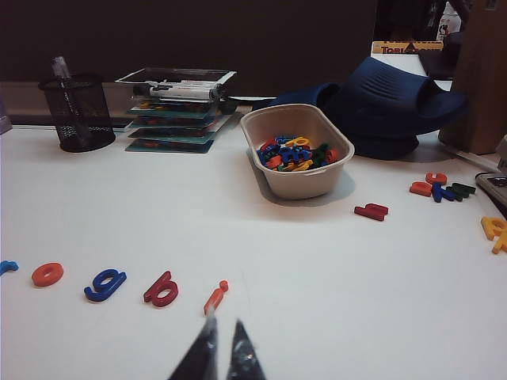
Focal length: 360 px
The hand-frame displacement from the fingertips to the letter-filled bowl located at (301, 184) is 5.1 cm right, 11.9 cm down and 27.6 cm forward.
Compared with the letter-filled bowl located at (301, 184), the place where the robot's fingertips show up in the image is lower.
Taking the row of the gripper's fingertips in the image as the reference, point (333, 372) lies below it.
